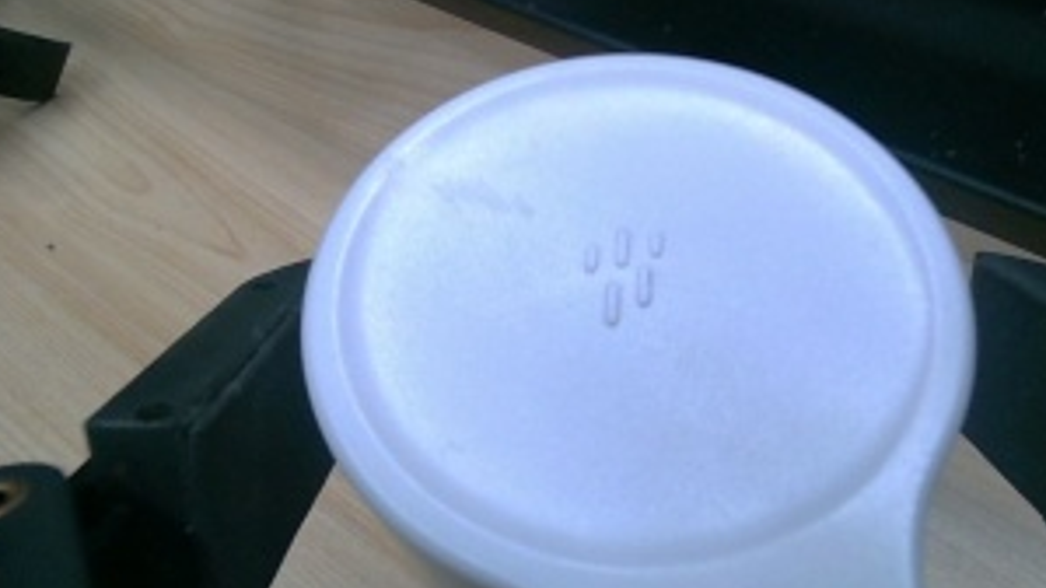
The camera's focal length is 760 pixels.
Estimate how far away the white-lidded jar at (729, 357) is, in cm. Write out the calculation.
Real size ≈ 6.1 cm
Opposite edges: (306, 357), (970, 357)
Apparent size = 970 - 306 = 664 px
Depth = focal length · real size / apparent size = 760 · 6.1 / 664 = 7.0 cm
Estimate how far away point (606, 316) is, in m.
0.072
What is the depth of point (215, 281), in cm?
22.9
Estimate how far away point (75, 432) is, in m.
0.200
